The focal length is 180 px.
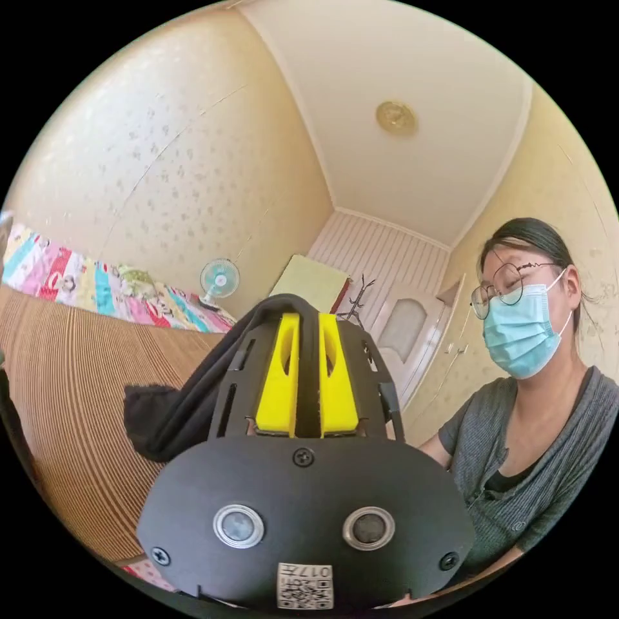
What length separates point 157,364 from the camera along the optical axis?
0.692 m

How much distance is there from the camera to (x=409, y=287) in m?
3.496

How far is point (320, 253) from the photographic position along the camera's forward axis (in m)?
4.175

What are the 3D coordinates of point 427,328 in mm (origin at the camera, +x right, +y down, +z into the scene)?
(2298, 237, 3257)

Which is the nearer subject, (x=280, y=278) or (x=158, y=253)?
(x=158, y=253)

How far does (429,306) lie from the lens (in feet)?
10.896

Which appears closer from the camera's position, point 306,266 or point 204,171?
point 204,171

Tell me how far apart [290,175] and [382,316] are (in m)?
3.155

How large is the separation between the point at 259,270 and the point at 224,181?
1.705 meters

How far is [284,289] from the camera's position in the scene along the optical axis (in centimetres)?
365.3

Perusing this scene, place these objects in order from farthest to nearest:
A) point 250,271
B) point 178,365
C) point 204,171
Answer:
point 250,271 → point 204,171 → point 178,365

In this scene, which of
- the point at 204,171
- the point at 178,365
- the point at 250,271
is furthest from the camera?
the point at 250,271

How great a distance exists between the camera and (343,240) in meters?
4.083

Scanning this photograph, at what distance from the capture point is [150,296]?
1238mm

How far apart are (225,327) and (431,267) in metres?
4.075

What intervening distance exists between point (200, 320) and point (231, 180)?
1.804 meters

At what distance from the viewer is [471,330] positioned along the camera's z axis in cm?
151.4

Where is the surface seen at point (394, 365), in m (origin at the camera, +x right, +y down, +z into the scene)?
(1.589, 0.942, 3.269)

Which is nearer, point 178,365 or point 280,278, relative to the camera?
point 178,365

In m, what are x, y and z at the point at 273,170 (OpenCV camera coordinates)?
(-0.606, -2.234, 2.220)

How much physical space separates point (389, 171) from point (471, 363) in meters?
3.188

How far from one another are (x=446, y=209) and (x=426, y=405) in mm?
3299

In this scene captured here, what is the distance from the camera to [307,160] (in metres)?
2.599
